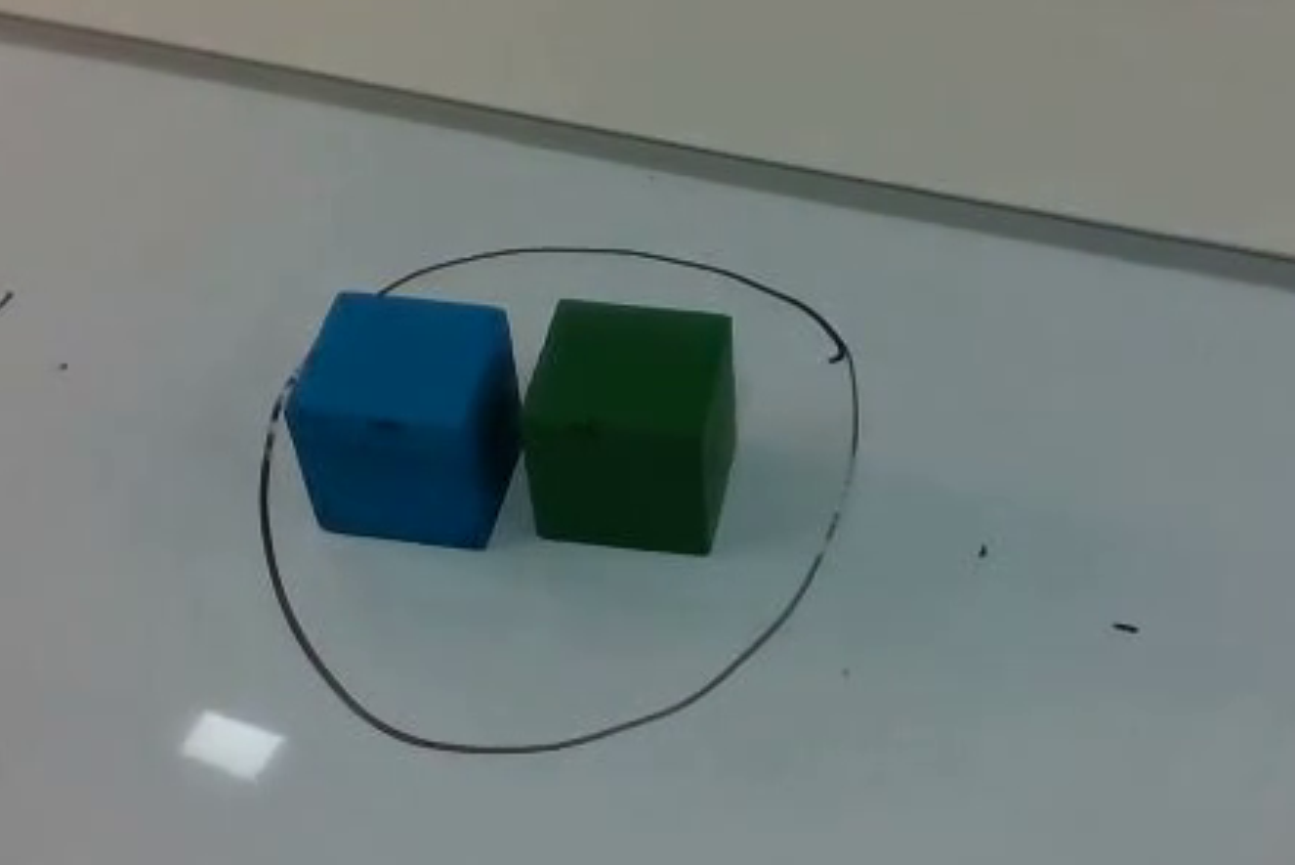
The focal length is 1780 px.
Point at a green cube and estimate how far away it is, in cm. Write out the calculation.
Position in the image: (634, 423)
Opposite edges: (617, 545), (640, 306)
Apparent span = √((640 − 617)² + (545 − 306)²) = 240 px
Physical span ≈ 6.7 cm
Depth = focal length × physical span / apparent span = 1780 × 6.7 / 240 = 49.7 cm
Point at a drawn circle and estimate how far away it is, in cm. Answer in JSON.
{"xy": [353, 684], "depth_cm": 48.1}
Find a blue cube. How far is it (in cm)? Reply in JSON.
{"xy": [402, 420], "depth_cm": 47.5}
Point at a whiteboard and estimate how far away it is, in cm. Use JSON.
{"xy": [1170, 819], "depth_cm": 44.3}
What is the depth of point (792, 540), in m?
0.510
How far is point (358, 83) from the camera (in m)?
0.672
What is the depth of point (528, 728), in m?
0.468
